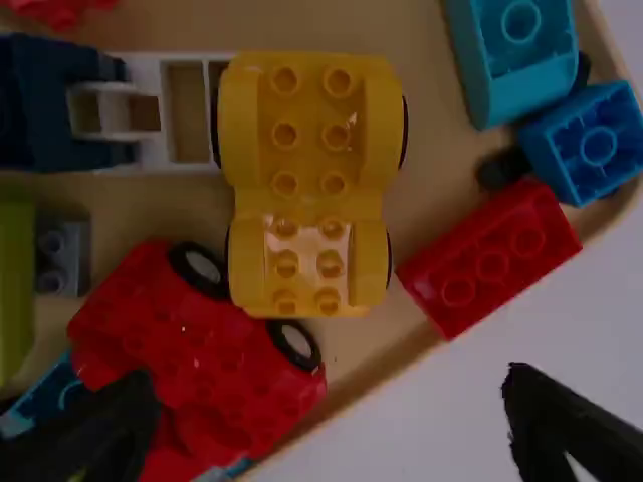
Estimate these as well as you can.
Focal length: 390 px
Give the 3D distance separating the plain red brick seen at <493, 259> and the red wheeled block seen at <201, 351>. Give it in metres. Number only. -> 0.118
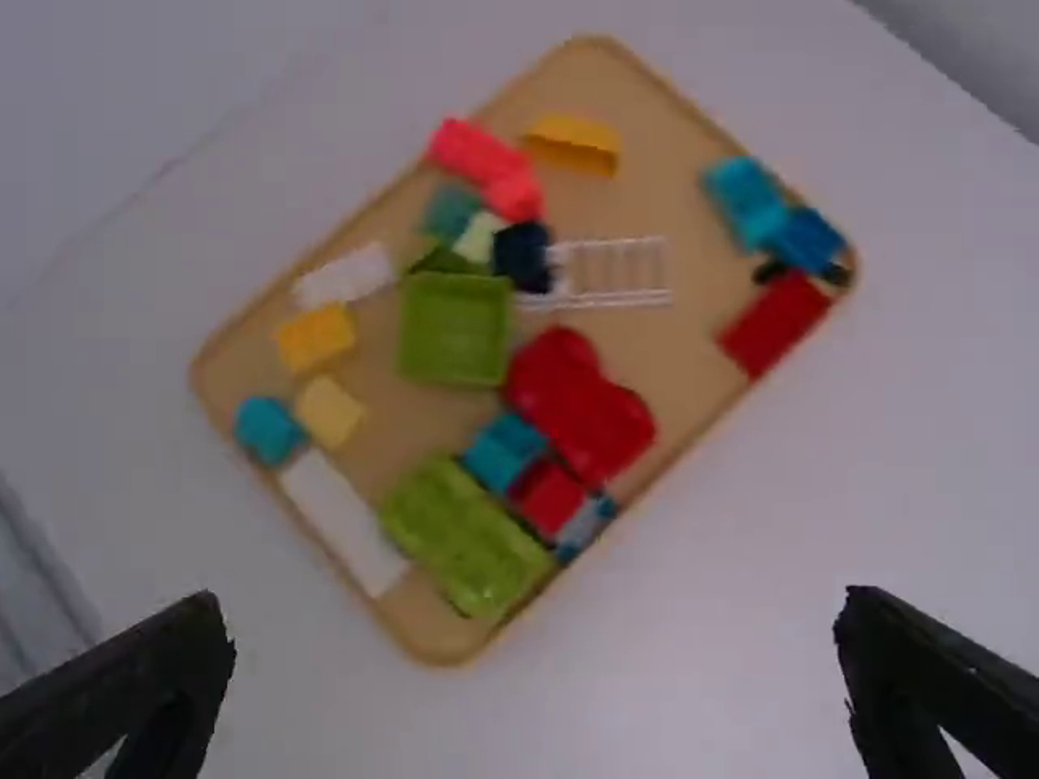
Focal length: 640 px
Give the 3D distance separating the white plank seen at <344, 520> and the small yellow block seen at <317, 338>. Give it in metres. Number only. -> 0.114
